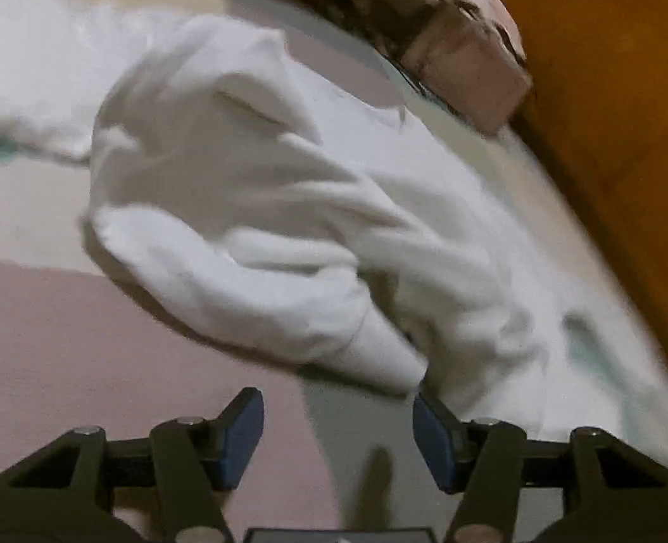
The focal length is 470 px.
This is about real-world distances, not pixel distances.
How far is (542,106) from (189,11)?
0.856 metres

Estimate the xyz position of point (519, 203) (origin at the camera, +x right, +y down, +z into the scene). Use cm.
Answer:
(24.2, -9.1, 58.0)

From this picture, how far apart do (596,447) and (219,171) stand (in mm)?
142

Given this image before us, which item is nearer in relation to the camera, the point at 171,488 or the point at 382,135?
the point at 171,488

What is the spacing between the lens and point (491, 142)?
712 millimetres

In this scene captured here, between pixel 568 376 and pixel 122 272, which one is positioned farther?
pixel 568 376

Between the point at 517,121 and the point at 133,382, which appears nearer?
the point at 133,382

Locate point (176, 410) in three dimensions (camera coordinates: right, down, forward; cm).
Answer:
(-5.0, 4.4, 14.0)

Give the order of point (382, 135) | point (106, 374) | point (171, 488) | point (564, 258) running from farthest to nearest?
point (564, 258), point (382, 135), point (106, 374), point (171, 488)

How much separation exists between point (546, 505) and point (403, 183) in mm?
181

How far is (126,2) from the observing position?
0.956ft

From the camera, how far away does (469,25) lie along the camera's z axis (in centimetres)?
61.0

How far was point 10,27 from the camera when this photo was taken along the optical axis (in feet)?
0.646

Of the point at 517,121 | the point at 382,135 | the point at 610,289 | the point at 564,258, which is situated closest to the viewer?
the point at 382,135

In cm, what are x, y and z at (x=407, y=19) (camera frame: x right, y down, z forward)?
(11.2, -39.0, 65.1)

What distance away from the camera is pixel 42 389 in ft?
0.380

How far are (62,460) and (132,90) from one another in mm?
110

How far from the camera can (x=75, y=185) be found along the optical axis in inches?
6.67

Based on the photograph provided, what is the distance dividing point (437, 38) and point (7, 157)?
2.034 feet

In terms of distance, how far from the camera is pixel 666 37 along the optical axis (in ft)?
2.513

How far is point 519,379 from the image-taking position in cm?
21.2

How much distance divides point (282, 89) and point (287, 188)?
0.038 meters

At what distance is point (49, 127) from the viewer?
17.7 cm
